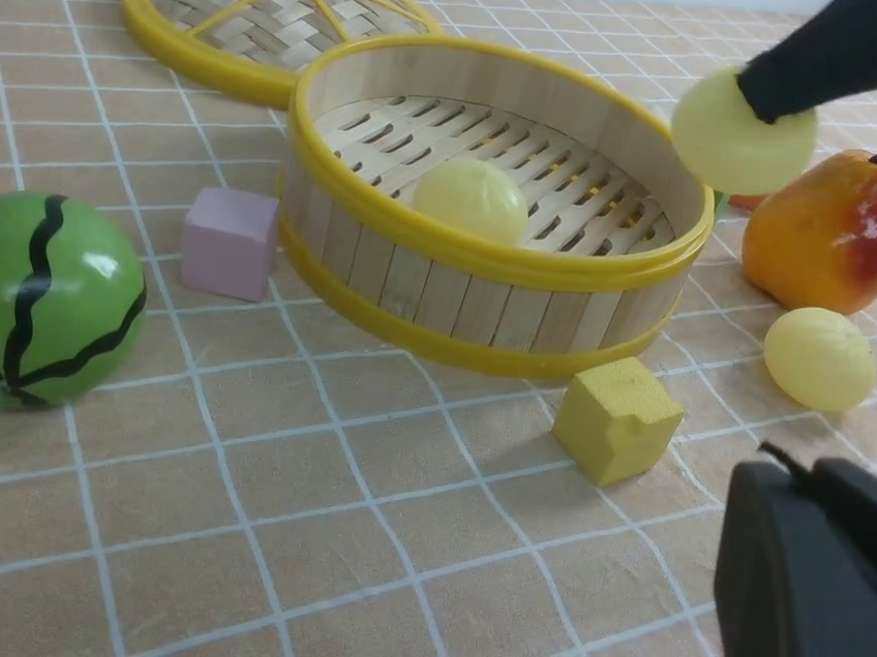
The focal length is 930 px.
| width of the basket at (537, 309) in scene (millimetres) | 193 |
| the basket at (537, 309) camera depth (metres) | 0.41 |
